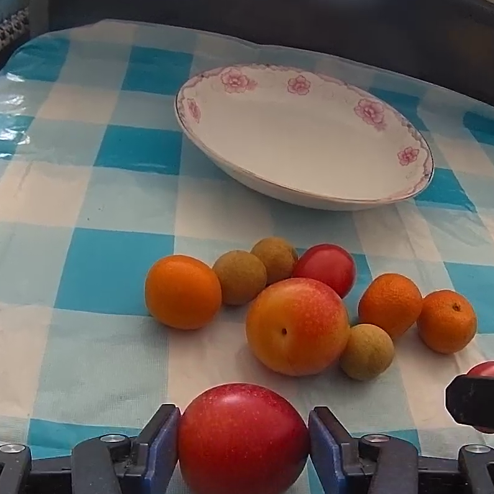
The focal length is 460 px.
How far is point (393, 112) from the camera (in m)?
0.341
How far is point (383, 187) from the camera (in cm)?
30.3
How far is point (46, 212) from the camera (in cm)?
24.4
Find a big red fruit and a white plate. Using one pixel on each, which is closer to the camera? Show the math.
Big red fruit: at (330, 265), depth: about 22.8 cm
White plate: at (306, 138), depth: about 33.2 cm
Compare the depths: 22.8 < 33.2
Closer to the camera: big red fruit
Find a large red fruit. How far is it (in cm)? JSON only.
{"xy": [243, 444], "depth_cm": 13.0}
